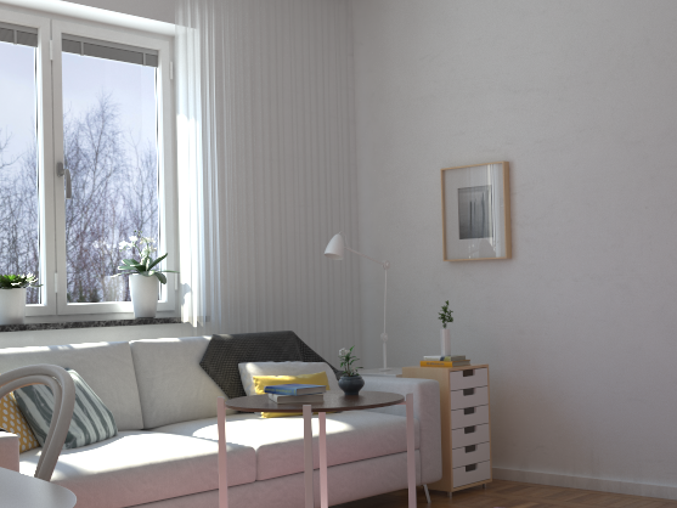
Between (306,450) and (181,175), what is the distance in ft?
8.10

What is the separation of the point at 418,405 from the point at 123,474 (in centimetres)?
172

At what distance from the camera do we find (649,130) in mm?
5246

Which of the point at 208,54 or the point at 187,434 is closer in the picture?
the point at 187,434

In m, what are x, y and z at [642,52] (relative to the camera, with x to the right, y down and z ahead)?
(1.49, -0.99, 5.27)

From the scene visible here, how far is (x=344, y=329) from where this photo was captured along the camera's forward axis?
20.7ft

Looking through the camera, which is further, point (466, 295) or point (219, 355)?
point (466, 295)

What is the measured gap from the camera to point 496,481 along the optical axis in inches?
226

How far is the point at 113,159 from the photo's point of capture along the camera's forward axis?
5599 mm

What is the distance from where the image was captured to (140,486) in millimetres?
3932

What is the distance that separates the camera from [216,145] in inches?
224

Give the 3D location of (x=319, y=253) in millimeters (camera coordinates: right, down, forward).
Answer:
(-111, -3, 6183)

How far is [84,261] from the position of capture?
544cm

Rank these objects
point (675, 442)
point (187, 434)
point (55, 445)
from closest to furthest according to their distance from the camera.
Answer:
point (55, 445)
point (187, 434)
point (675, 442)

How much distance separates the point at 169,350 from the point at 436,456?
4.53 feet

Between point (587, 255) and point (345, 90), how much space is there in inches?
71.8

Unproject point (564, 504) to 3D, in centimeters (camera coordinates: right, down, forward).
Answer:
(107, 119, 508)

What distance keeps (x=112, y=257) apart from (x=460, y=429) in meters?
1.98

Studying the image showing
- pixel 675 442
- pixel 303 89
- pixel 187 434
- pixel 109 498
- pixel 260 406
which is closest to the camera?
pixel 260 406

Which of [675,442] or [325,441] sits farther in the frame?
[675,442]

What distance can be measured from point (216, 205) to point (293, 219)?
0.56m

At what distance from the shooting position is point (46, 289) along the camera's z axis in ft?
17.2

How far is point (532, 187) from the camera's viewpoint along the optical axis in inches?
225
